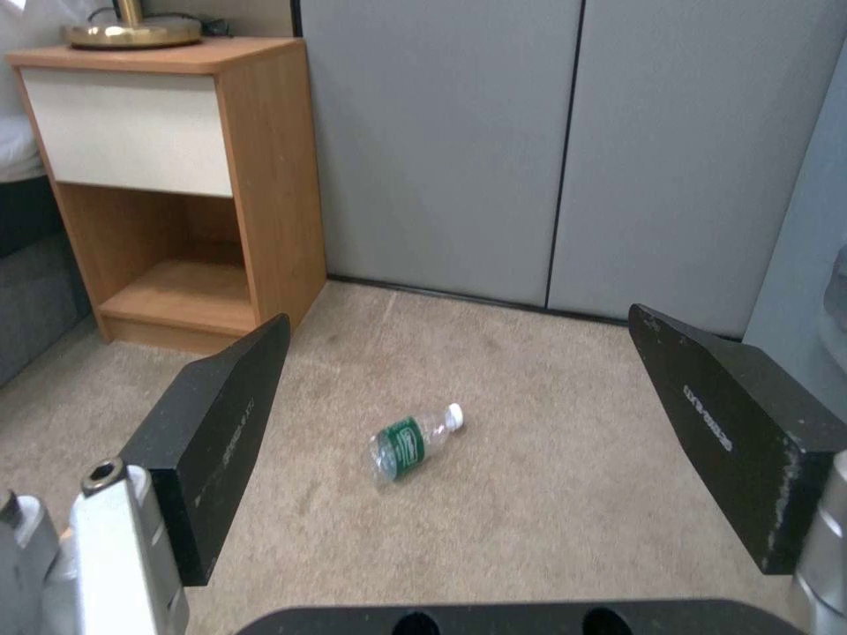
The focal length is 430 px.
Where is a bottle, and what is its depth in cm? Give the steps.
Pixel: (409, 441)
Edges: (373, 466), (460, 405)
Size in pixels = sqrt((460 - 373)**2 + (466 - 405)**2) = 106 px
Physical size ~ 17.4 cm
Depth = focal length * physical size / size in pixels = 430 * 17.4 / 106 = 70.6 cm
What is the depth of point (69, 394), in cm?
84.4
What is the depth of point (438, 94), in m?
0.86
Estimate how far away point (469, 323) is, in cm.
96.4
